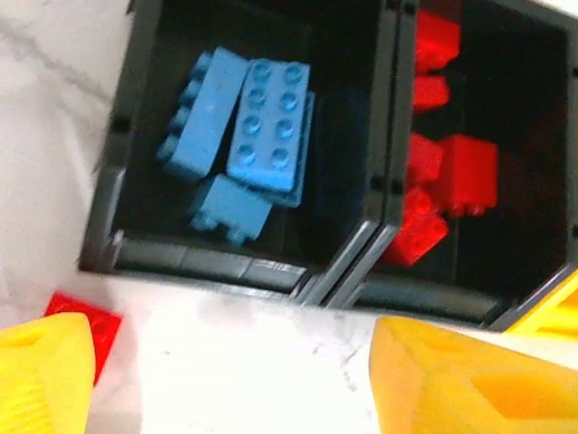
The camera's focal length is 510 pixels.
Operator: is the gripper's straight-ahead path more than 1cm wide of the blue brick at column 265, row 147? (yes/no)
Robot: Yes
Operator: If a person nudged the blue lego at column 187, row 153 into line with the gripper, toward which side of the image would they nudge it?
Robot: right
